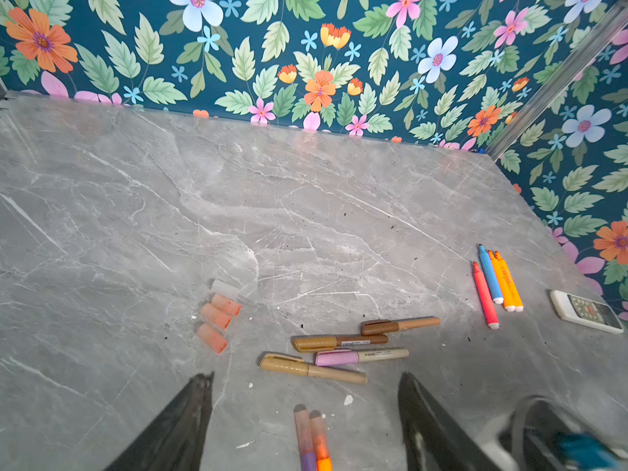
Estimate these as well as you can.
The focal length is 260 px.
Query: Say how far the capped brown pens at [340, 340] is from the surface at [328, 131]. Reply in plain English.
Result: Straight-line distance, the capped brown pens at [340, 340] to the surface at [328, 131]: 49.6 cm.
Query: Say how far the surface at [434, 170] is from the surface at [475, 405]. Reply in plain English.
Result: Straight-line distance, the surface at [434, 170] to the surface at [475, 405]: 49.6 cm.
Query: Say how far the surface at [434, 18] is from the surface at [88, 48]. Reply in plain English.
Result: Straight-line distance, the surface at [434, 18] to the surface at [88, 48]: 64.4 cm.
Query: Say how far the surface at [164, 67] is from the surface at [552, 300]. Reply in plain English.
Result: Straight-line distance, the surface at [164, 67] to the surface at [552, 300]: 84.9 cm.
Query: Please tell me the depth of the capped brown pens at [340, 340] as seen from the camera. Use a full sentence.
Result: The estimated depth of the capped brown pens at [340, 340] from the camera is 34.7 cm.
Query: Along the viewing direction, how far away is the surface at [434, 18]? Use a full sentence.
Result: The depth at the surface at [434, 18] is 53.8 cm.
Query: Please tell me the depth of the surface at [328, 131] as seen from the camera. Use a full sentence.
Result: The surface at [328, 131] lies at roughly 67.2 cm from the camera.
